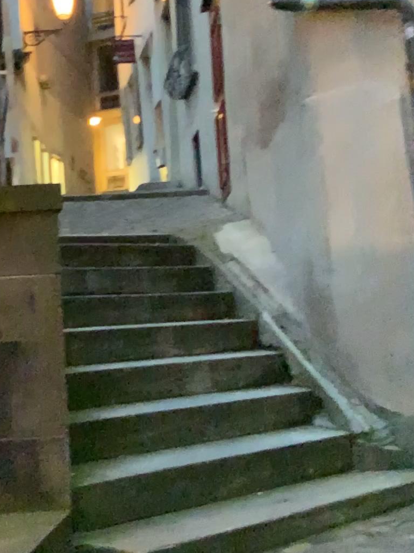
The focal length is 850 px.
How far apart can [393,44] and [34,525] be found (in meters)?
3.01

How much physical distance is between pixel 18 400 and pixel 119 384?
104cm

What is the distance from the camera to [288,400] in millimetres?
4259

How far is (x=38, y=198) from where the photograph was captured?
10.2 feet

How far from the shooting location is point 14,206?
3.08 metres

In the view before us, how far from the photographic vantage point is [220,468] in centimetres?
367

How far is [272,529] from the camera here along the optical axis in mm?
3280

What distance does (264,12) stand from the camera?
4917 mm

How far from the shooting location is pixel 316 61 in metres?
4.63

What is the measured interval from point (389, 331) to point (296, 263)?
2.82 ft

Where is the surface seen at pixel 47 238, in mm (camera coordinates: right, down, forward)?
(-594, -139, 3114)

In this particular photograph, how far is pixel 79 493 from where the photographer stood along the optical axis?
128 inches

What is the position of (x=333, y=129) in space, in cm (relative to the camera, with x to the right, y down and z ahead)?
(66, -77, 453)

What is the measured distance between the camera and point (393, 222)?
4318mm

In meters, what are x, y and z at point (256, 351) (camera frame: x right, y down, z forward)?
(0.27, 0.41, 4.70)
